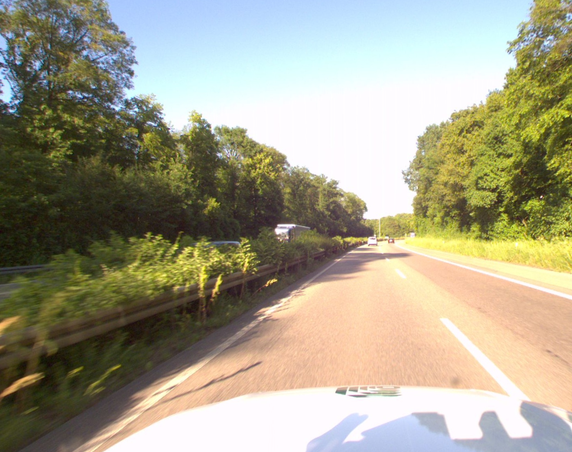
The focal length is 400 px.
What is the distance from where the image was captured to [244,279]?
34.0 ft

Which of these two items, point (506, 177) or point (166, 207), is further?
point (166, 207)

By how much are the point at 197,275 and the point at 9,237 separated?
73.0 feet

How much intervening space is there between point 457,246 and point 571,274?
2222 cm

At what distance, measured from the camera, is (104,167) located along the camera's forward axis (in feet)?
123

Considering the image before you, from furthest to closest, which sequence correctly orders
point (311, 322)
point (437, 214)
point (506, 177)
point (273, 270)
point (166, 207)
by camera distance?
point (437, 214)
point (166, 207)
point (506, 177)
point (273, 270)
point (311, 322)

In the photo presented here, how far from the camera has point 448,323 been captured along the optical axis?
21.7 ft

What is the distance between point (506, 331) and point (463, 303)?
9.12 feet

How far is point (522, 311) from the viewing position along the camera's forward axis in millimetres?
7190

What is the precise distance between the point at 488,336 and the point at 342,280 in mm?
8839

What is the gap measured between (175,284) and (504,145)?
92.5 ft

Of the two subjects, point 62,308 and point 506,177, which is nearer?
point 62,308

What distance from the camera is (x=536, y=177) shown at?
78.9 ft

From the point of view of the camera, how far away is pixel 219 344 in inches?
238

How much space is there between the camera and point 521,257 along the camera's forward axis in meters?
18.9

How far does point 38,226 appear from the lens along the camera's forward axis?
1092 inches

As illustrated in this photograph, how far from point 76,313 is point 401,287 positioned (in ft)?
29.7

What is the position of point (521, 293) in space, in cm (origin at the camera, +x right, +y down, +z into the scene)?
(613, 175, 936)

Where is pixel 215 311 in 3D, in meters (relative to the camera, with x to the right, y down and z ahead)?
(-1.37, 1.75, 8.55)

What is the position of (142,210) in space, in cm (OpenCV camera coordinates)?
(-1181, -126, 3697)

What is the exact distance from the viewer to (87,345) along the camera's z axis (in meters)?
4.91

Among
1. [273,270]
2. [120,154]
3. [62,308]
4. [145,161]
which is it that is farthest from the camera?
[145,161]

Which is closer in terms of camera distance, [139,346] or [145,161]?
[139,346]
